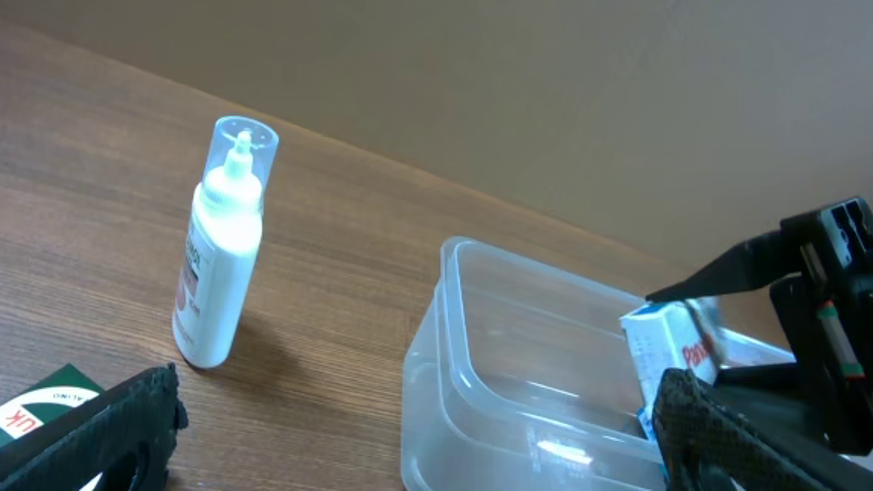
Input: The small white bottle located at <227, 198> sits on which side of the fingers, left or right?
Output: left
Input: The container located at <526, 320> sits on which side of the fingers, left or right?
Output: right
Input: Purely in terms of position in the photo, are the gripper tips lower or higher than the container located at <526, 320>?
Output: Lower
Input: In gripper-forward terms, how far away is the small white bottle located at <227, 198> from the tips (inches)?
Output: 6
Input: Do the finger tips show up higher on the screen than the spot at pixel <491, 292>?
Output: No
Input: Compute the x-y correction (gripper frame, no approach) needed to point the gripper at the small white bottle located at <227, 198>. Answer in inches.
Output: 4 left and 1 down
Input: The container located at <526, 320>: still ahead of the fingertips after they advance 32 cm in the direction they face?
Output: No
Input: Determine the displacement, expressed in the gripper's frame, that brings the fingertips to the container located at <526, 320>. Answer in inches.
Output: 3 right, 6 down and 8 forward
